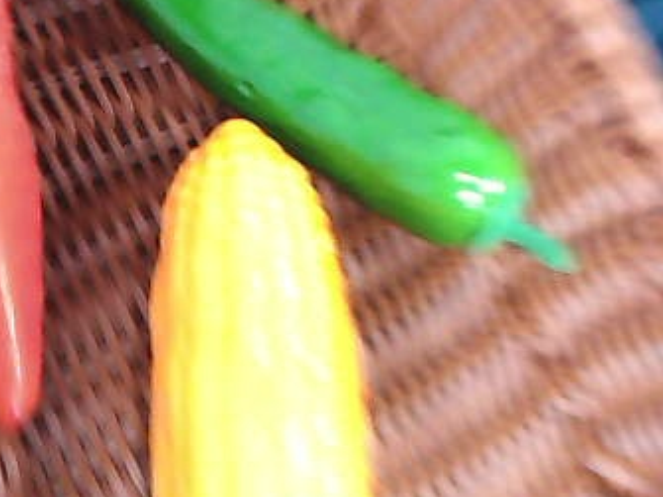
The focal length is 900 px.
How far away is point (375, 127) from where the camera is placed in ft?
0.737

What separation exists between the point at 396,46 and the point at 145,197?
82 mm

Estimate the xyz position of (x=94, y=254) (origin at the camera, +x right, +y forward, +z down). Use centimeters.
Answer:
(-6.2, 23.5, 0.2)

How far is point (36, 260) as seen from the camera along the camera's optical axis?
21.3cm

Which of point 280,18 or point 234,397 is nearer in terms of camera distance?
point 234,397

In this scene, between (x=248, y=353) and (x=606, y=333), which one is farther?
(x=606, y=333)

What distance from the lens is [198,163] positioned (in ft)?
0.686

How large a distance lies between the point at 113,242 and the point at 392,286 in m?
0.075

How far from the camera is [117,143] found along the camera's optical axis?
0.245 m

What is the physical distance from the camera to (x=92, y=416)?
21.9 centimetres

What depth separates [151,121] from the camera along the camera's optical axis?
0.815 ft

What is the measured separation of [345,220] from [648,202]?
78mm

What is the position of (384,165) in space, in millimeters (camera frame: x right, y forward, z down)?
(13, 223, -20)

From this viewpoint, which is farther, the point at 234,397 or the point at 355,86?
the point at 355,86

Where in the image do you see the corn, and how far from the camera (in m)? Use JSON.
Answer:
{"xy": [260, 476], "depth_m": 0.177}

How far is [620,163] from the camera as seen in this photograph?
0.216 meters

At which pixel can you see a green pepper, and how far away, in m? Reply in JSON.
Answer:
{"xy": [299, 80], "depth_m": 0.231}

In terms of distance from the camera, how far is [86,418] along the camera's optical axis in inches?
8.62

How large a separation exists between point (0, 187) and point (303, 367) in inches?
3.18
